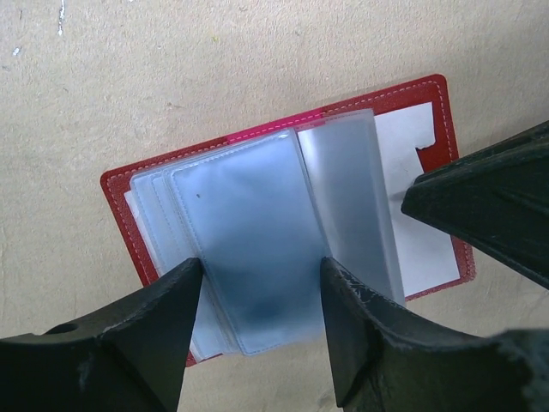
(1) To bring the red cover at (427,89) to the middle of the view, should the viewport pan left or right?
Solution: right
(2) Would the red cover at (427,89) appear on the right or left if this photo were shown mirrored?
Solution: left
